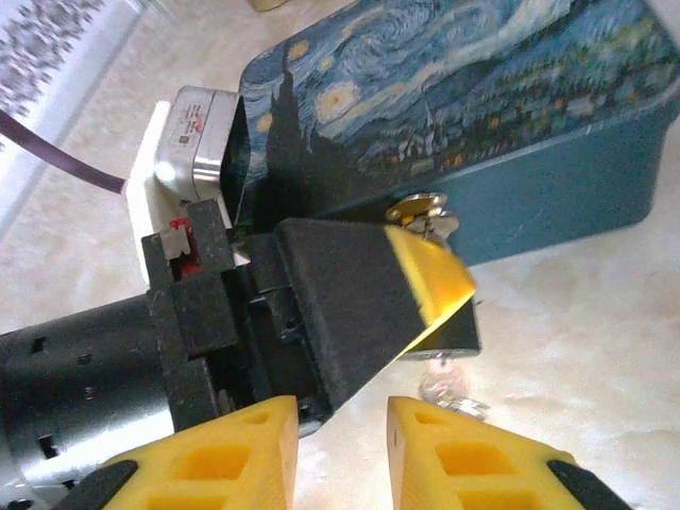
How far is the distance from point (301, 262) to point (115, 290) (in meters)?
0.280

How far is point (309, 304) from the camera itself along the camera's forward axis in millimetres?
120

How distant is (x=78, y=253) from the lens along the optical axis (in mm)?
401

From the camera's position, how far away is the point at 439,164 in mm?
143

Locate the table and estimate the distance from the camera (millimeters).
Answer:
(595, 320), 167 millimeters

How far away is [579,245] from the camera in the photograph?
0.182 metres

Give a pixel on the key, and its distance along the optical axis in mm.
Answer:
(452, 392), 181 mm

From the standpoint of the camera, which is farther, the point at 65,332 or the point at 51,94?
the point at 51,94

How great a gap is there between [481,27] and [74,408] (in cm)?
18.7

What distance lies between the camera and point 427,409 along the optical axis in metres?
0.082

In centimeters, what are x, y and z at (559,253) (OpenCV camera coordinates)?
(9.7, -0.3, 18.5)

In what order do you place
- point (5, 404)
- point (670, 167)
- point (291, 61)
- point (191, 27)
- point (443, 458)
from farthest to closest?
point (191, 27) → point (291, 61) → point (670, 167) → point (5, 404) → point (443, 458)

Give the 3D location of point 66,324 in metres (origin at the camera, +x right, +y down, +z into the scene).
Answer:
(-0.081, 0.019, 0.123)

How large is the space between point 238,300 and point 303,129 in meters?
0.100

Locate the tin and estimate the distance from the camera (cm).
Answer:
[499, 96], 14.2 cm

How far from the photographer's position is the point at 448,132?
146 millimetres

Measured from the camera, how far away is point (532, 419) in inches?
6.39

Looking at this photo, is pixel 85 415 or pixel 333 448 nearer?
pixel 85 415

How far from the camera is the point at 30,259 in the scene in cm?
44.9

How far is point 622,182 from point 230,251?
0.136 metres

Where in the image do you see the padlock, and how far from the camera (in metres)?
[427,210], 0.152 metres
